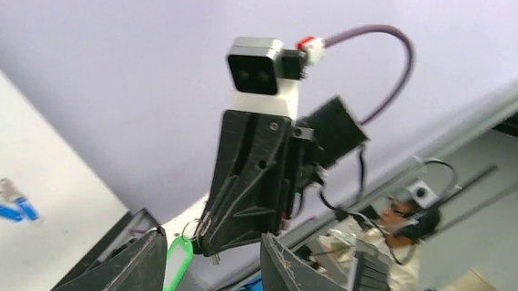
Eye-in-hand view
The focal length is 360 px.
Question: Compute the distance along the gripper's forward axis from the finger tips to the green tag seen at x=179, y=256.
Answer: 4.3 centimetres

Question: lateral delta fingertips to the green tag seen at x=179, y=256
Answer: 2.5 centimetres left

